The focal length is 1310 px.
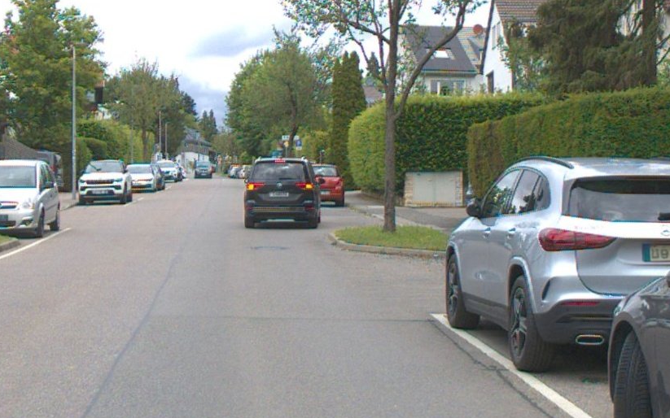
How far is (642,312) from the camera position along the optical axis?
7435 mm

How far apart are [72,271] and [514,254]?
33.9ft

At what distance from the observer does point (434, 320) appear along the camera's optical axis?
1347 centimetres

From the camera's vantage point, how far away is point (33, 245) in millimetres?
25196

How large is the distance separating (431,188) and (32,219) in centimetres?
2195

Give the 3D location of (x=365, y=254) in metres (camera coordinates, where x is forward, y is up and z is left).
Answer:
(22.66, -0.73, -0.50)

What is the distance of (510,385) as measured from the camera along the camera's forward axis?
31.2 ft

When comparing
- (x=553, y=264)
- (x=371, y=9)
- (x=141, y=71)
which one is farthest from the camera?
(x=141, y=71)

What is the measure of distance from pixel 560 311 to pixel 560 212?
718 millimetres

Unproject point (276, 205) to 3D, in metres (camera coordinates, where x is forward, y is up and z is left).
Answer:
(30.69, 0.09, 1.37)

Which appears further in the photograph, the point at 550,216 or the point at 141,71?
the point at 141,71

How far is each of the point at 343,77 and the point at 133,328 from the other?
211ft

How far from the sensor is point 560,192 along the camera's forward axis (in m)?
9.85

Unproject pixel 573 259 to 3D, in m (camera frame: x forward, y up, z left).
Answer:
(9.74, -0.35, -1.72)

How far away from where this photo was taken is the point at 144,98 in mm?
77033

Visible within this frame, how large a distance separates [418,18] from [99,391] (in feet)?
60.6

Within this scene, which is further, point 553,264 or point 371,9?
point 371,9

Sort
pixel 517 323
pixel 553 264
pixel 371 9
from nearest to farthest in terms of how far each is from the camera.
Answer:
pixel 553 264
pixel 517 323
pixel 371 9

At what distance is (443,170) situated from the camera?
47.0m

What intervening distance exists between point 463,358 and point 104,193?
3921 cm

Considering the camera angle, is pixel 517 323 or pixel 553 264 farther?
pixel 517 323

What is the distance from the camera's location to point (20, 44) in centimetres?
6756

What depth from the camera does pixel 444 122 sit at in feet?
154
